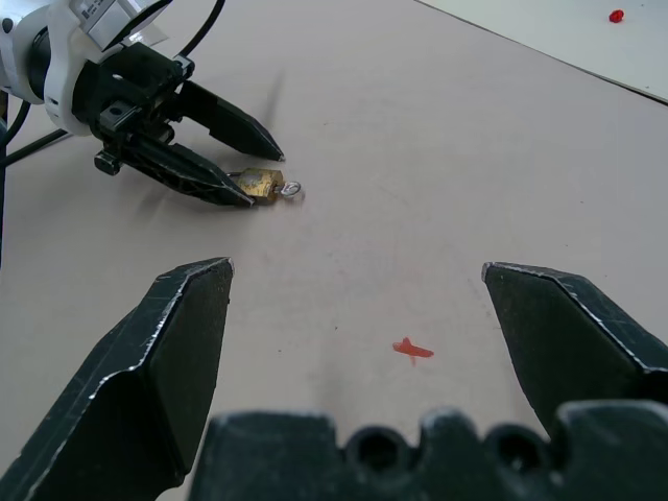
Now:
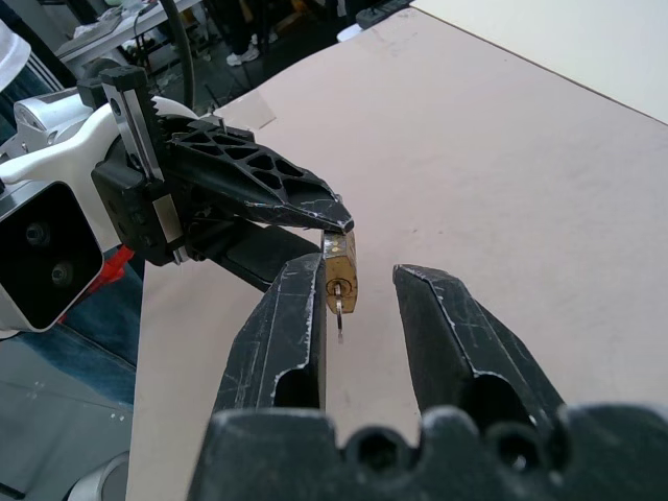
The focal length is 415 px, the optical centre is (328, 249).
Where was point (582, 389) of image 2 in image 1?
[477, 223]
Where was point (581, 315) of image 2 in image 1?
[472, 174]
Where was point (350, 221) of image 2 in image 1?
moved
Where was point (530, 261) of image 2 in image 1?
[427, 140]
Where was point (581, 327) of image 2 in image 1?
[473, 181]
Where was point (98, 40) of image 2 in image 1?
out of view
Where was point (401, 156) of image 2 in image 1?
[304, 69]
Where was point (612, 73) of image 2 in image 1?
[483, 14]
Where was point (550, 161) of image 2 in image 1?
[439, 71]
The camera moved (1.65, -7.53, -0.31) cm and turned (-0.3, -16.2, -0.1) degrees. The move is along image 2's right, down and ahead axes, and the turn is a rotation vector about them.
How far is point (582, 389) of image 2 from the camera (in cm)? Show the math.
Same point in image 1: (477, 223)
Lens distortion: small
Without the rotation = (477, 223) rotated by (0.3, 16.2, 0.1) degrees = (629, 217)
Disparity in y = 217 - 389 = -172 px
Pixels from centre = 217 - 249 = -32 px
Depth = (focal length · move down - pixels from centre · move ahead) / disparity = (415 · (-7.53) - (-32) · (-0.31)) / (-172) = (-3124.95 - 9.92) / (-172) = -3134.87 / (-172) = 18.2 cm
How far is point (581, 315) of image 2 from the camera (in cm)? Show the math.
Same point in image 1: (472, 174)
Lens distortion: small
Without the rotation = (472, 174) rotated by (0.3, 16.2, 0.1) degrees = (623, 160)
Disparity in y = 160 - 315 = -155 px
Pixels from centre = 160 - 249 = -89 px
Depth = (focal length · move down - pixels from centre · move ahead) / disparity = (415 · (-7.53) - (-89) · (-0.31)) / (-155) = (-3124.95 - 27.59) / (-155) = -3152.54 / (-155) = 20.3 cm
